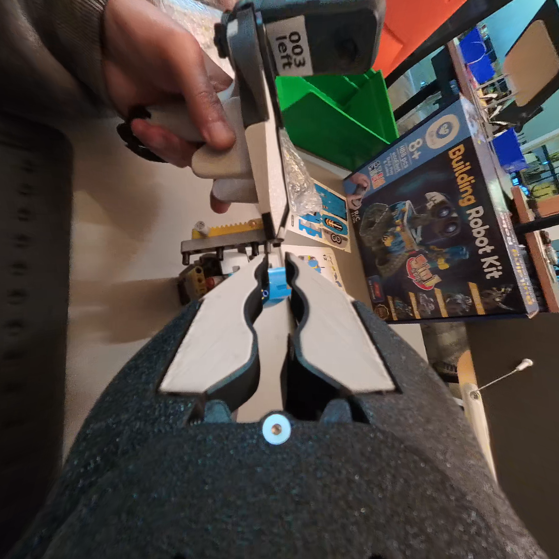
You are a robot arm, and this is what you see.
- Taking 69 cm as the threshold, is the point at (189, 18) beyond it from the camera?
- nope
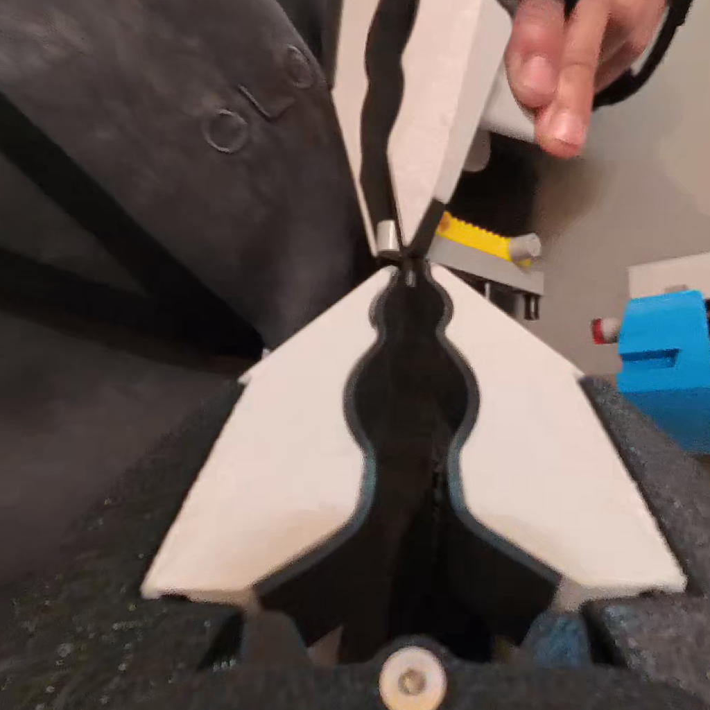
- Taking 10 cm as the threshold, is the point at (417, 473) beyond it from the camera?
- yep
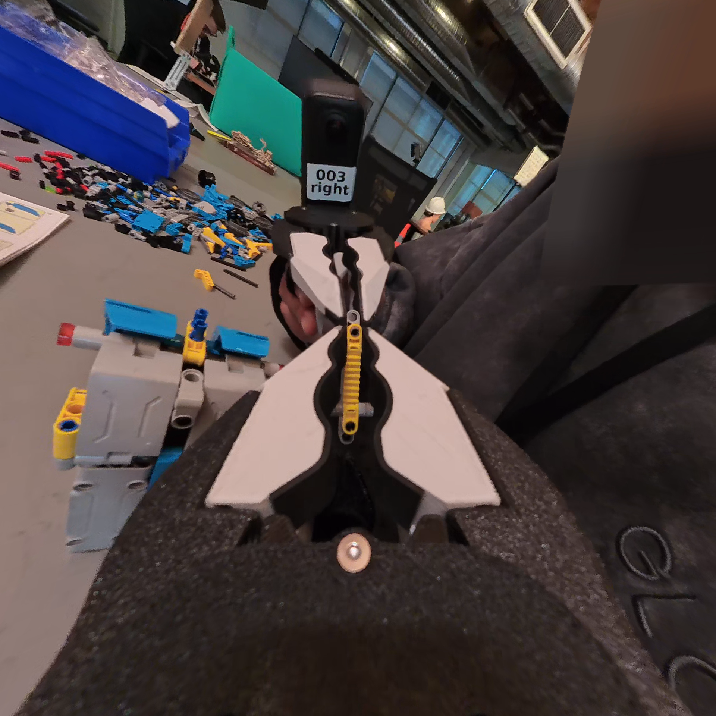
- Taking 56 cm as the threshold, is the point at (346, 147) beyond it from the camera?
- nope
